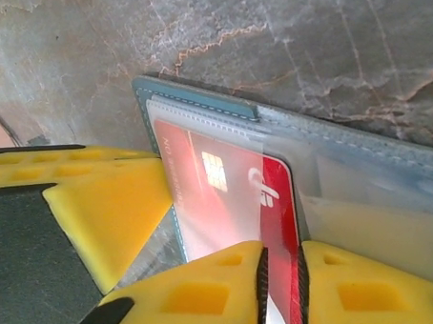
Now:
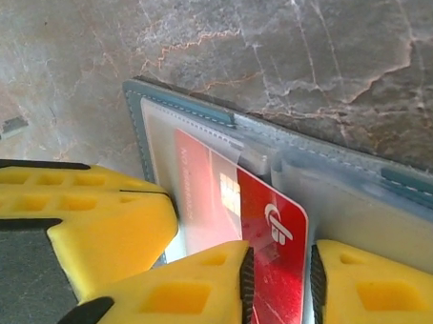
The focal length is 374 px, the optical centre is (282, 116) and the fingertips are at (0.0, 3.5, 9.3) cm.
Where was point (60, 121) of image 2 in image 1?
[79, 138]
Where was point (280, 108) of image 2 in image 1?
[320, 110]
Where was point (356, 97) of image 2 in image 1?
[415, 92]
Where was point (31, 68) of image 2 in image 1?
[47, 85]
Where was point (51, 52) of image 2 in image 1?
[65, 67]
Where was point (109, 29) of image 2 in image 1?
[121, 37]
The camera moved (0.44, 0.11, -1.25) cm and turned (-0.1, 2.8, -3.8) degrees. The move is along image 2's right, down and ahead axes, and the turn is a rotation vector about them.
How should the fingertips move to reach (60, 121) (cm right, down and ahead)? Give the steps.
Same point in image 1: (79, 138)
Lens distortion: small
With the camera's turn undone = (79, 138) rotated by (0.1, -2.8, 3.8) degrees = (54, 123)
Disparity in x = 54 - 60 = -6 px, too small to triangulate
Estimated depth ≈ 20.7 cm
Right of the camera = (x - centre x) × depth / focal length = (60 - 282) × 20.7 / 374 = -12.3 cm
Down from the camera = (y - centre y) × depth / focal length = (121 - 116) × 20.7 / 374 = 0.3 cm
From the fingertips = (right, down, depth) - fingertips = (-12.3, 0.3, 20.7) - (0.0, 3.5, 9.3) = (-12.3, -3.2, 11.4) cm
Is that point where the fingertips would close? no
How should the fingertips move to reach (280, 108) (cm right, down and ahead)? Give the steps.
Same point in image 1: (320, 110)
Lens distortion: small
With the camera's turn undone = (320, 110) rotated by (0.1, -2.8, 3.8) degrees = (302, 111)
Disparity in x = 302 - 280 = 22 px
Pixels from centre = 302 - 282 = 20 px
Depth = (focal length × move right - pixels from centre × move ahead) / disparity = (374 × 0.44 - 20 × (-1.25)) / 22 = (164.56 - (-25)) / 22 = 189.56 / 22 = 8.6 cm
Right of the camera = (x - centre x) × depth / focal length = (280 - 282) × 8.6 / 374 = 0.0 cm
Down from the camera = (y - centre y) × depth / focal length = (108 - 116) × 8.6 / 374 = -0.2 cm
From the fingertips = (right, down, depth) - fingertips = (0.0, -0.2, 8.6) - (0.0, 3.5, 9.3) = (0.0, -3.7, -0.7) cm
Is that point where the fingertips would close? no
